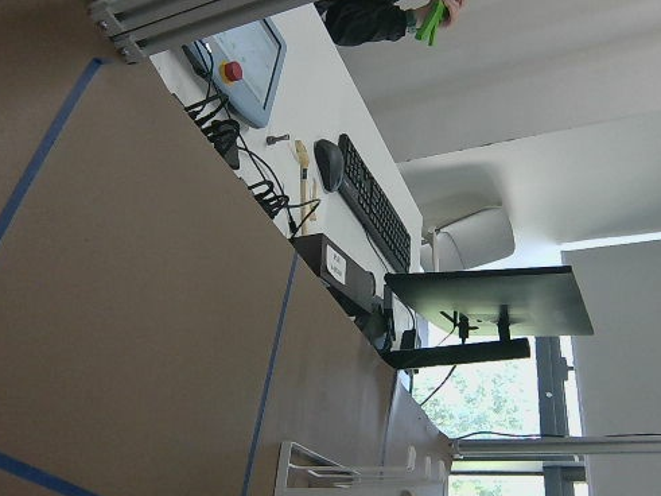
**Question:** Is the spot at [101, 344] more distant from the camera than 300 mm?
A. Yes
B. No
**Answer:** A.

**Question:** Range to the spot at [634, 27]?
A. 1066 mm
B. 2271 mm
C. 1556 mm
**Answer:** B.

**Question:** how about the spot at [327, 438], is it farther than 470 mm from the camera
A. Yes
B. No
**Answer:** A.

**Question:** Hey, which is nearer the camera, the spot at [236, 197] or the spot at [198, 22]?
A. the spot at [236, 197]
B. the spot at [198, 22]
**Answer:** B.

